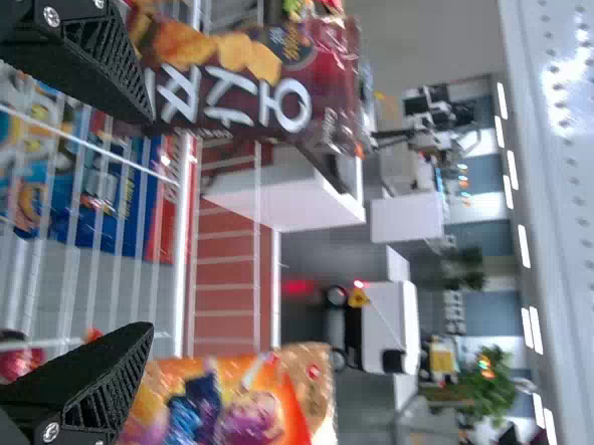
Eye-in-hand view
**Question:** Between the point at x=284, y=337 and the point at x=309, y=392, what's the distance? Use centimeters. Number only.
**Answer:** 249.0

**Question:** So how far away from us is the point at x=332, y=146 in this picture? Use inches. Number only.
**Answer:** 15.3

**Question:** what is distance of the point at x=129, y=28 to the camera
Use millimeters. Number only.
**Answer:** 392

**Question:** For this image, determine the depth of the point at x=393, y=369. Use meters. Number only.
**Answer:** 2.909

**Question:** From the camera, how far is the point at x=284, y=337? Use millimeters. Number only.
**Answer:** 2743

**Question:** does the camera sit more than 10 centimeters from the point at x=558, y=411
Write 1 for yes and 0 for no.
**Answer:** 1

